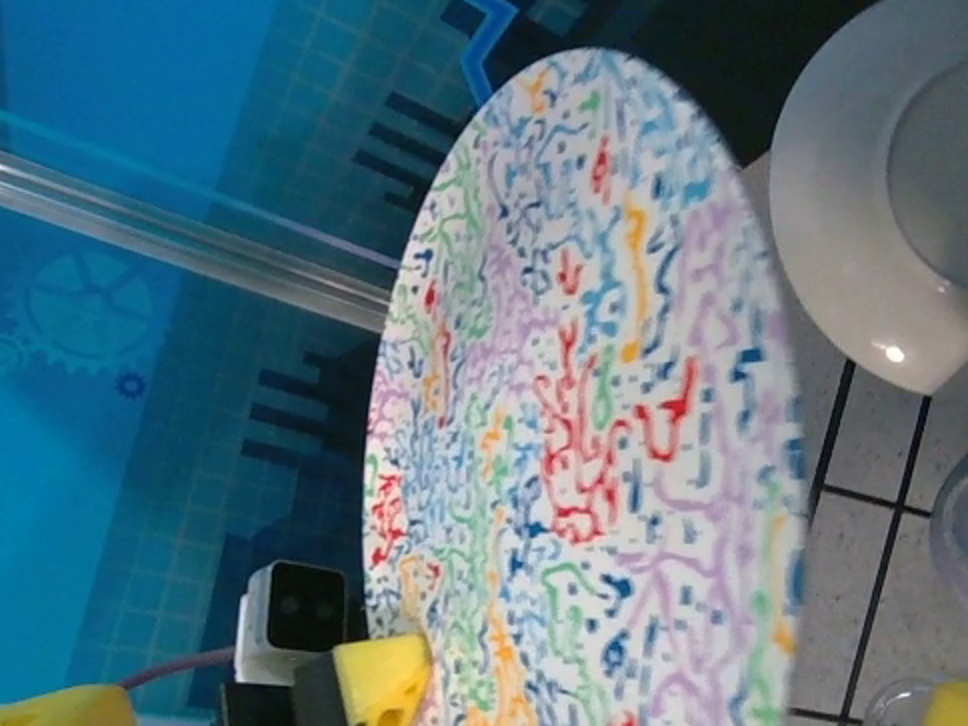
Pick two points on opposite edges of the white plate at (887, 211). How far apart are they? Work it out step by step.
Actual span ≈ 17.9 cm
Edge pixels: (878, 5), (914, 391)
Span in pixels = sqrt((914 - 878)^2 + (391 - 5)^2) = 388 px
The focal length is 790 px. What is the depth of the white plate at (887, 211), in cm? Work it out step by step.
Depth = focal length * actual span / span in pixels = 790 * 17.9 / 388 = 36.4 cm
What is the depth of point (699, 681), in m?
0.15
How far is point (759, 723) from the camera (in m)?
0.13
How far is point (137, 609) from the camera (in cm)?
76.9
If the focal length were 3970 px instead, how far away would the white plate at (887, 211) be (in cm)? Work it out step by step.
Depth = focal length * actual span / span in pixels = 3970 * 17.9 / 388 = 183.2 cm
